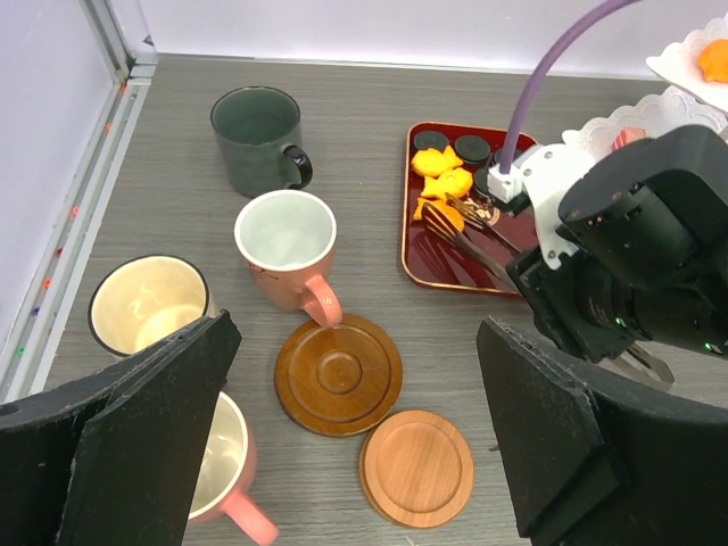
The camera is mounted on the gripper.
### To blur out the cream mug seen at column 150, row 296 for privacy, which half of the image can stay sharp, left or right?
right

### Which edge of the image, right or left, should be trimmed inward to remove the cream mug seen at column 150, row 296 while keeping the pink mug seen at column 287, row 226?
left

